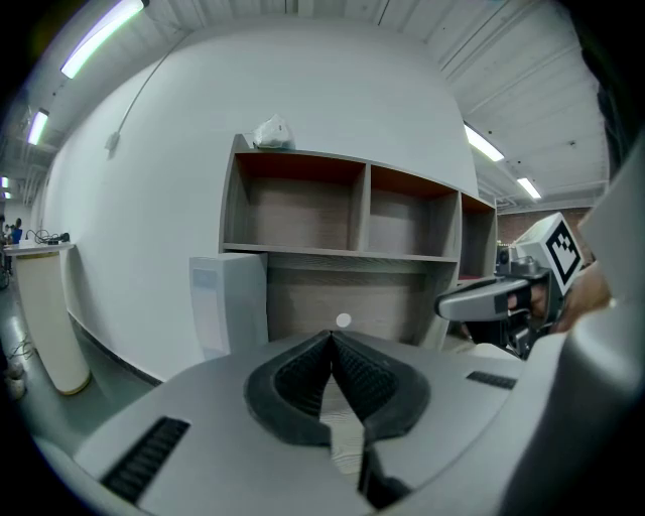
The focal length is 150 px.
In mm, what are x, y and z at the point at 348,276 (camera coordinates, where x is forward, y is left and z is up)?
(464, -72, -59)

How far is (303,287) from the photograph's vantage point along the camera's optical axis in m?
0.451

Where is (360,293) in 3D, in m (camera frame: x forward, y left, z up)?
(0.476, -0.114, -0.117)

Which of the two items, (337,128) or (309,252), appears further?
(337,128)

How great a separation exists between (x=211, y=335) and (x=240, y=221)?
28.5cm

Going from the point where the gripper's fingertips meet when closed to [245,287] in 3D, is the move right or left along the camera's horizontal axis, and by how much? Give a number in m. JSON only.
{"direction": "left", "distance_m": 0.147}

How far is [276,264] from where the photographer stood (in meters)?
0.423

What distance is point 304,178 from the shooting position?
417 millimetres

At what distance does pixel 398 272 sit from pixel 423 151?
493 millimetres

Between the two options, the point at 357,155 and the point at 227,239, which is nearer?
the point at 227,239

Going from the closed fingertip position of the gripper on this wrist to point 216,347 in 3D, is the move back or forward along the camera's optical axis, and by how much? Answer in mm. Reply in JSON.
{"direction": "forward", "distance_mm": 63}

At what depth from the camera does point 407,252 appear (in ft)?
1.590

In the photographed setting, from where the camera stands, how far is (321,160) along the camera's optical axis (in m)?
0.314

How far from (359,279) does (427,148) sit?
0.599 meters

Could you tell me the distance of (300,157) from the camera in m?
0.305

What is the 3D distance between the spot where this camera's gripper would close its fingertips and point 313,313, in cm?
37.6

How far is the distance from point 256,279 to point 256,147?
291 millimetres

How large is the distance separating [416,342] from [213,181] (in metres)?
0.928

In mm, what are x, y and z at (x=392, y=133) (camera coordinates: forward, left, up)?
(448, -253, 466)

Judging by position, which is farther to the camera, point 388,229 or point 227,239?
point 388,229

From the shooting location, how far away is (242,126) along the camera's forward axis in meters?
0.390

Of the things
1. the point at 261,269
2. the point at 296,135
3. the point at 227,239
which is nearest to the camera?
the point at 227,239

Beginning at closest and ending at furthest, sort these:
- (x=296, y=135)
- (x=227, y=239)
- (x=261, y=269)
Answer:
1. (x=227, y=239)
2. (x=261, y=269)
3. (x=296, y=135)

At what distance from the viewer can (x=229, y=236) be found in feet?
1.010

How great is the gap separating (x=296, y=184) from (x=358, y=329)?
1.664ft

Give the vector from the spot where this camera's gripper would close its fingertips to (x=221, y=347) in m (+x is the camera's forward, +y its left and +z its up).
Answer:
(0.063, 0.155, -0.075)

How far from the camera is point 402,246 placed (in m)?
0.480
